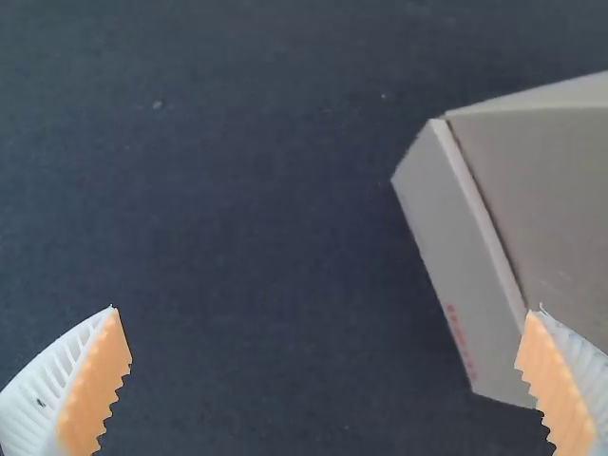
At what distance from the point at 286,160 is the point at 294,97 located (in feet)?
0.127

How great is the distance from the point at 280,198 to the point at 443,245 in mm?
92

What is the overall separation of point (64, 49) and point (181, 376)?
22.3 centimetres

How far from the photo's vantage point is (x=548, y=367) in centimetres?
10.7

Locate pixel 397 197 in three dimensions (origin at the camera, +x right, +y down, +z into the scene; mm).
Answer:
(38, -22, 286)

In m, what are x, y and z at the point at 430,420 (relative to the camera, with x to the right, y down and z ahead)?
(0.056, 0.100, 0.266)

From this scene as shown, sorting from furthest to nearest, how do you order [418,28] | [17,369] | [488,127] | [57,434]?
[418,28]
[17,369]
[488,127]
[57,434]

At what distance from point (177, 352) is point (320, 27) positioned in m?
0.209

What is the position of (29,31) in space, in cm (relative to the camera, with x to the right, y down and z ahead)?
(-21.3, -14.7, 28.5)

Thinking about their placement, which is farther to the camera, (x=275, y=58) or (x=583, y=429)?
(x=275, y=58)

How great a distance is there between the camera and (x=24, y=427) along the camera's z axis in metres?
0.079

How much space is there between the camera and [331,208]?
28.2cm

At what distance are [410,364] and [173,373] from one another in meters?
0.127

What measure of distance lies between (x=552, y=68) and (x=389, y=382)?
23.5cm

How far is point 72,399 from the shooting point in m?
0.090

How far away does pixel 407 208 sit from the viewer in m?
0.274

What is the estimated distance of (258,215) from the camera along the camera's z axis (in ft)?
0.911

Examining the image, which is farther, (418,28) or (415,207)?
(418,28)

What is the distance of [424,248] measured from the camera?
0.269 metres

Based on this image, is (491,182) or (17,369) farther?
(17,369)

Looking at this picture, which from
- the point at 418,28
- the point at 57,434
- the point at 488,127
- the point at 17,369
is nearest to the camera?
the point at 57,434

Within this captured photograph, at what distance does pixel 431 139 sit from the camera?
20.8 cm

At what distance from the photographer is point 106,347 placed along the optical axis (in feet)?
0.367
